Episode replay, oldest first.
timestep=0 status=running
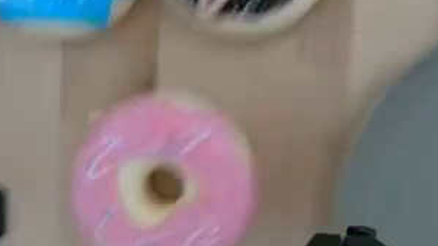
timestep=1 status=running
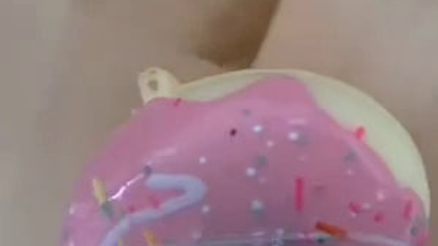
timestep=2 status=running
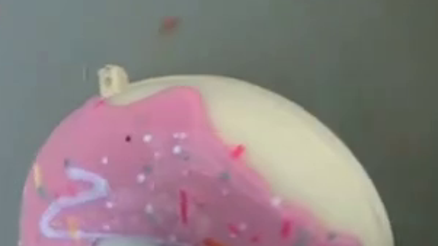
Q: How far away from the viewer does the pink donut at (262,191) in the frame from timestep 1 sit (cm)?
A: The pink donut at (262,191) in the frame from timestep 1 sits about 7.8 cm away.
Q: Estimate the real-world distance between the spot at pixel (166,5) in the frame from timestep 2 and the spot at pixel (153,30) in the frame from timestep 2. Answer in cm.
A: I get 0.7 cm.
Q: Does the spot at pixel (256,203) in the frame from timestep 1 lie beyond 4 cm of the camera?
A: yes
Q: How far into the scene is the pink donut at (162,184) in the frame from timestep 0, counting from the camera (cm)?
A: About 22.8 cm from the camera.
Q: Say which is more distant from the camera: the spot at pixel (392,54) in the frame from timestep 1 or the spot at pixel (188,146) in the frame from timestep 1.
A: It would be the spot at pixel (392,54) in the frame from timestep 1.
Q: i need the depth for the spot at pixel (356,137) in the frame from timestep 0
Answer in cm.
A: It's roughly 22.4 cm from the lens.
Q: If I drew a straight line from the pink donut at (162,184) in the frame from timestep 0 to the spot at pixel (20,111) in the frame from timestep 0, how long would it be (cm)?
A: I'd say 8.1 cm.
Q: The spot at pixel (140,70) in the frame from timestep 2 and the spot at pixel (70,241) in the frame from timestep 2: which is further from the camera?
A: The spot at pixel (140,70) in the frame from timestep 2 is deeper.
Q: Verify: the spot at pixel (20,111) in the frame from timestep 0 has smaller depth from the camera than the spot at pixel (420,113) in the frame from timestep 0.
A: no
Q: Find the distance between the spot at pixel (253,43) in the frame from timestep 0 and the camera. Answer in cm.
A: It's about 23.4 cm away.
